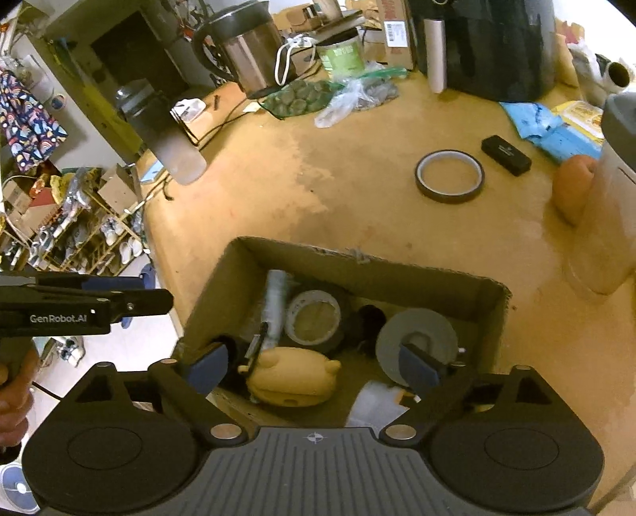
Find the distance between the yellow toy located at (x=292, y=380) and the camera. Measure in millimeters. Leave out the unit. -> 210
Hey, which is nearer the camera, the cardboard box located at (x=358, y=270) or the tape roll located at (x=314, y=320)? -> cardboard box
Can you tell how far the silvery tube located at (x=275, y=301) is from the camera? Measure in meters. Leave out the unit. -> 0.277
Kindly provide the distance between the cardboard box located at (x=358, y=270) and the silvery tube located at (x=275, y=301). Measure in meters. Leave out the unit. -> 0.087
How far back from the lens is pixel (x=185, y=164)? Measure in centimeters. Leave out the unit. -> 50.3
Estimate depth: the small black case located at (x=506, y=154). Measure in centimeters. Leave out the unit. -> 29.6
